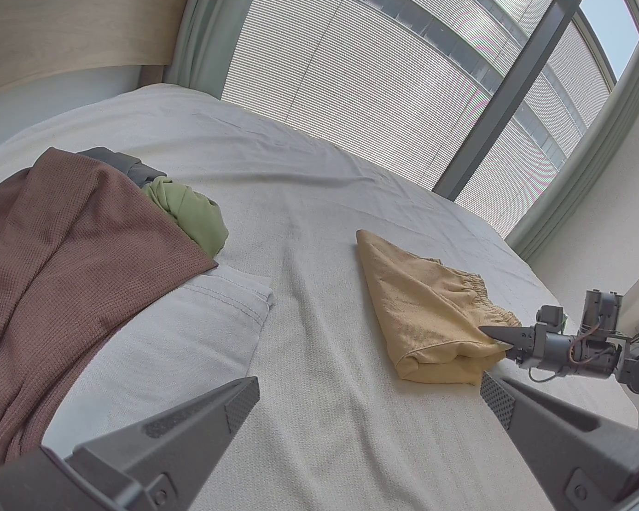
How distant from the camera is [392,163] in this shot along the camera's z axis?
1235 millimetres

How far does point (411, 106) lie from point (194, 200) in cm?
120.9

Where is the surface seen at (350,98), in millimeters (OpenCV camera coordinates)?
(123, -749, 1015)

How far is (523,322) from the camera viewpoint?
17.42 inches

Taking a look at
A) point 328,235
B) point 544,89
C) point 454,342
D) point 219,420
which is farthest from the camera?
point 544,89

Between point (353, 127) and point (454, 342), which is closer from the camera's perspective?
point (454, 342)

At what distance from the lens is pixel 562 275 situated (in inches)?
48.68

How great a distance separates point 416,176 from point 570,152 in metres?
1.248

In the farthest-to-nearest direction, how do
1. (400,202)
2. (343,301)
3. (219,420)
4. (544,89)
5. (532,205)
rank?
(532,205), (544,89), (400,202), (343,301), (219,420)

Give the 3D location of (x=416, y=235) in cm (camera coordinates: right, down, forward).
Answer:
(24.0, -5.0, 56.1)

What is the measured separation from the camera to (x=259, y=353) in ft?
0.687

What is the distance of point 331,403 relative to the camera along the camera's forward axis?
0.641 feet

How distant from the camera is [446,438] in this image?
7.44 inches

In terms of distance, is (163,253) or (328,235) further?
(328,235)

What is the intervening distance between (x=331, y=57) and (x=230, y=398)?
124.7cm

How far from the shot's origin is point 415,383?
0.780 feet

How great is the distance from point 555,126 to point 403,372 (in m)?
1.868

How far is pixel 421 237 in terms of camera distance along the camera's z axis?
571mm

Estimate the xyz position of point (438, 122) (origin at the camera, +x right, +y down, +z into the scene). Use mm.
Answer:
(623, -739, 1097)

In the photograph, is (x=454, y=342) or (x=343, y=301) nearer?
(x=454, y=342)

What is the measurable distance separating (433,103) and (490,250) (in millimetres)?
823

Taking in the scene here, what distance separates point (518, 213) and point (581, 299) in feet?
2.721

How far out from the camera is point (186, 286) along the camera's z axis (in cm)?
19.5
